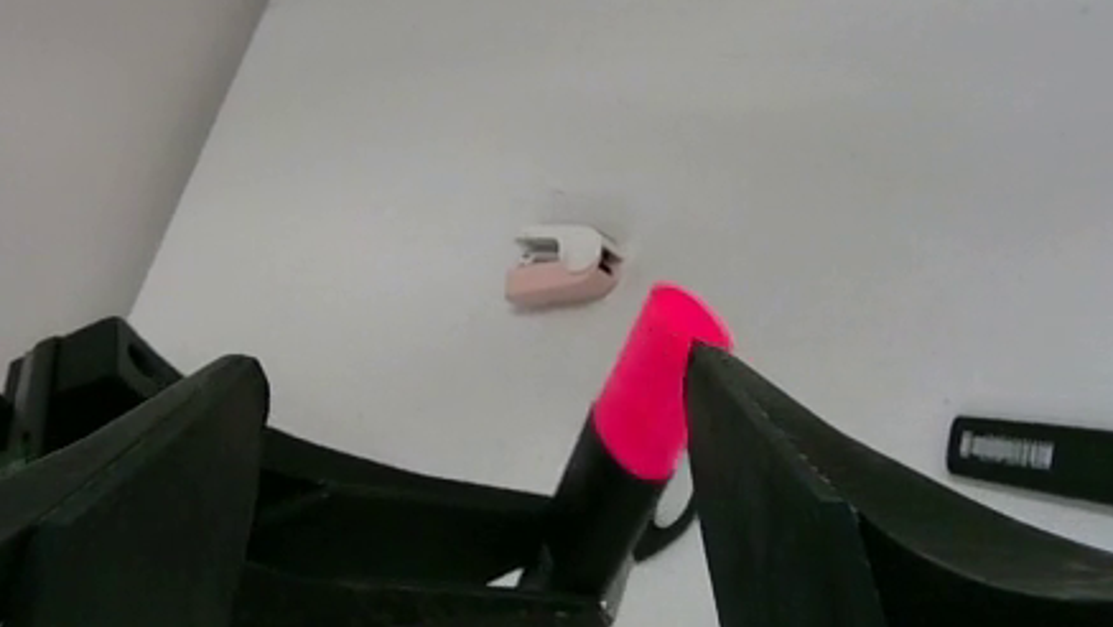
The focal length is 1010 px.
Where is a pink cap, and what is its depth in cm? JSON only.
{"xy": [643, 398], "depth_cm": 20.3}
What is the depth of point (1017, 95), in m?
0.44
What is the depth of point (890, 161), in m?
0.46
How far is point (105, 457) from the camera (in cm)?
10.1
